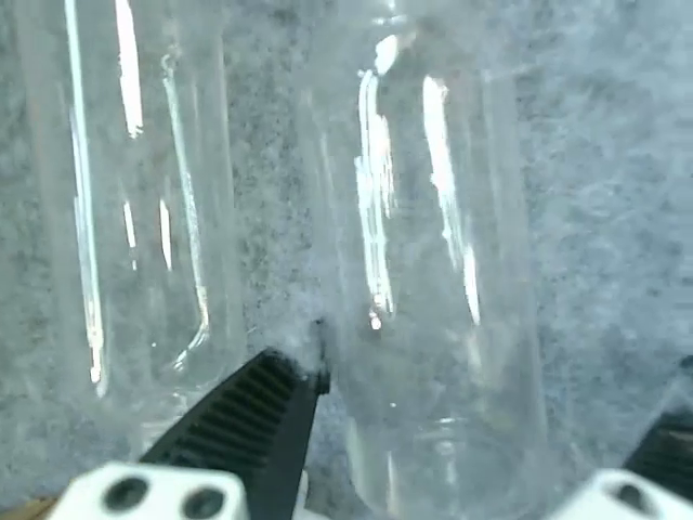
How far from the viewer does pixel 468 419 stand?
0.410ft

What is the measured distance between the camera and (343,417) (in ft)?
0.439

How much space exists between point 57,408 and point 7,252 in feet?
0.171

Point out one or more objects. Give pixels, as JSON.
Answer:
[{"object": "clear bottle", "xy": [433, 272]}]

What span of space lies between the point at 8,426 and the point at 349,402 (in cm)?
12.1

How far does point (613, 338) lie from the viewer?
0.113m

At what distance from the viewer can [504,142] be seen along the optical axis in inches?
4.37

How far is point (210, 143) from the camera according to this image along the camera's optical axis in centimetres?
12.9

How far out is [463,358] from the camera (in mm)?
122

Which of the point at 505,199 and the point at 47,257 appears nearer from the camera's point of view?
the point at 505,199

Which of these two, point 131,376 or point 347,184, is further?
point 131,376

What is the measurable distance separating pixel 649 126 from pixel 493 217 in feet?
0.119

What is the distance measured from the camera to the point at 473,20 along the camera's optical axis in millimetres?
108

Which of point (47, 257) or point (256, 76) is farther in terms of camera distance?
point (47, 257)

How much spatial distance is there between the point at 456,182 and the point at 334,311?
0.045 meters

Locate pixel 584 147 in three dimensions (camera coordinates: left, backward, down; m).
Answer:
(-0.052, -0.107, -0.024)

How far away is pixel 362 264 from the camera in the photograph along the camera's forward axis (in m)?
0.125

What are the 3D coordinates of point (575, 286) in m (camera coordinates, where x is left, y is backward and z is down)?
(-0.053, -0.113, 0.006)
